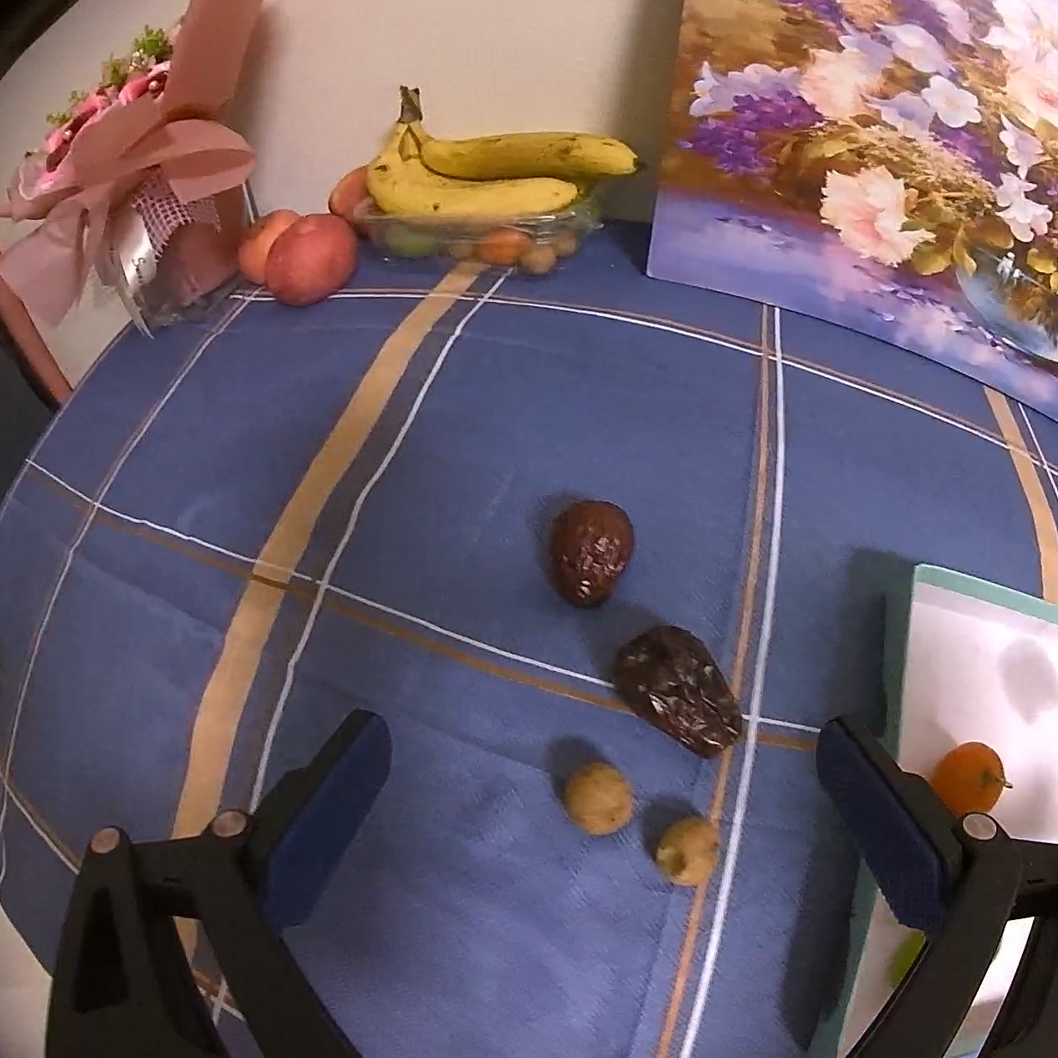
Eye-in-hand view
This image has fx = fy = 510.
> Measure how far the dark wrinkled fruit @ (667, 675) and the brown round fruit @ (597, 795) are from each other.
5.0 centimeters
> Quick check: width of the dark wrinkled fruit @ (667, 675)?
3.4 centimeters
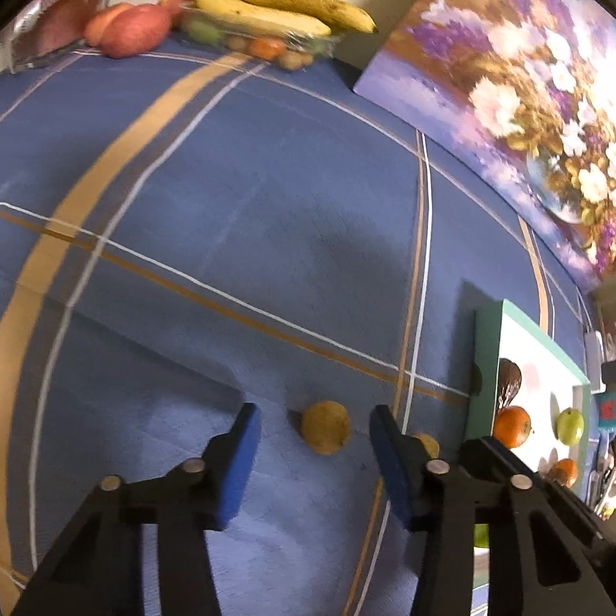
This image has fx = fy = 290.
> Quick check: width of the small yellow-brown fruit @ (325, 426)?
2.3 centimeters
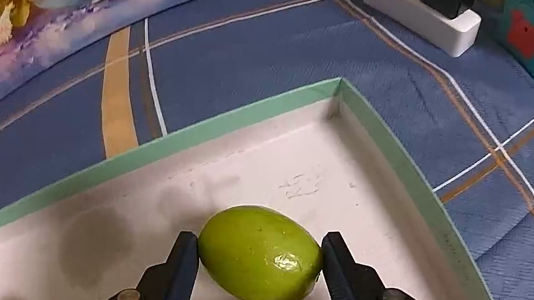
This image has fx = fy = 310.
> Quick check: width of the smooth green oval fruit @ (254, 250)?
4.7 centimeters
